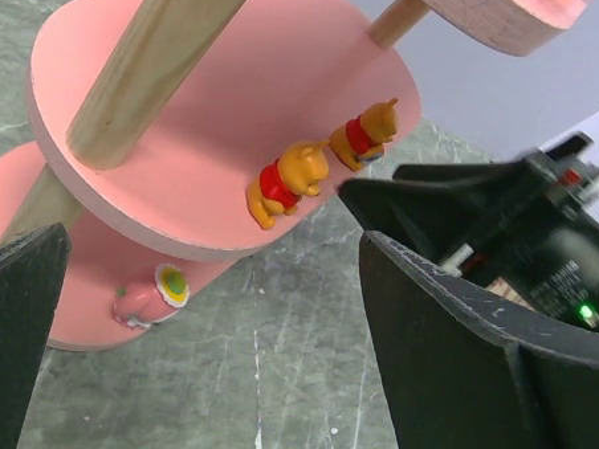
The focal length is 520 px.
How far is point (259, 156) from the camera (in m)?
0.308
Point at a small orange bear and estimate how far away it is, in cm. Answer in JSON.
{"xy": [293, 176], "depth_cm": 25.8}
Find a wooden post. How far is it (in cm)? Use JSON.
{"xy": [408, 8], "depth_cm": 48.0}
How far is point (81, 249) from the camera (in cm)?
39.8
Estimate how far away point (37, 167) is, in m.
0.431
